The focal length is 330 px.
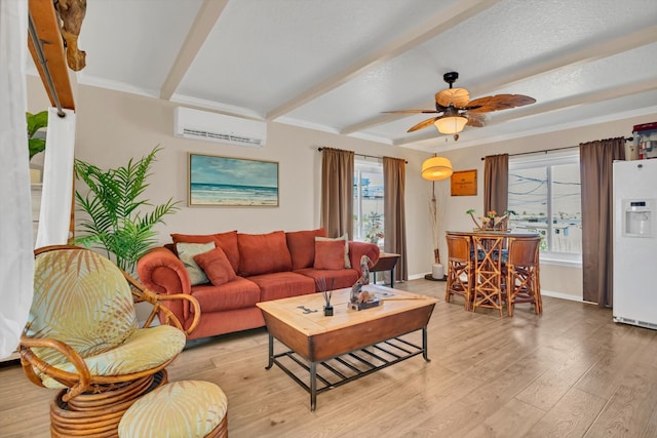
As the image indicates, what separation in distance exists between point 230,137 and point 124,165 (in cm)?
112

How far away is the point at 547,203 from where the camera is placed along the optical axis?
493 centimetres

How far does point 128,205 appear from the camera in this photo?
9.68 ft

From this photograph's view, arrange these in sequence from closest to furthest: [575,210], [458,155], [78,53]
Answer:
[78,53] → [575,210] → [458,155]

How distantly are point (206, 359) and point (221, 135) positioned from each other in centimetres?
237

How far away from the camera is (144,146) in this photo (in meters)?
3.45

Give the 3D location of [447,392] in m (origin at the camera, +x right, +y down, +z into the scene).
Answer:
(0.77, 1.12, 2.13)

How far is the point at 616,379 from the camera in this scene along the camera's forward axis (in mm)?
2287

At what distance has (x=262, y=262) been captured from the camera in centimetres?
373

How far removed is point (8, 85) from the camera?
686mm

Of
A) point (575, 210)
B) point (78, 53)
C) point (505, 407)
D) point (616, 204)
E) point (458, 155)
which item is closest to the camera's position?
point (78, 53)

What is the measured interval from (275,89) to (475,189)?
382cm

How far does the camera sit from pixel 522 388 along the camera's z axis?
2.17 m

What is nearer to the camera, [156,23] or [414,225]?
[156,23]

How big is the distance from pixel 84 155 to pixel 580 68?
15.1 ft

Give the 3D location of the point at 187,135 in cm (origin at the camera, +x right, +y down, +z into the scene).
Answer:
(-153, -90, 357)

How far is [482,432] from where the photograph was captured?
174 centimetres

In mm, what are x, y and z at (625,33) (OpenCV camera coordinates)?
(2077, -1299, 2305)

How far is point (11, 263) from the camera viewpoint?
0.72 metres

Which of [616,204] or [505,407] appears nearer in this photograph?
[505,407]

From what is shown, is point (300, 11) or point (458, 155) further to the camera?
point (458, 155)

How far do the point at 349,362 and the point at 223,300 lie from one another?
47.6 inches

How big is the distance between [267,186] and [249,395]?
2.67 m
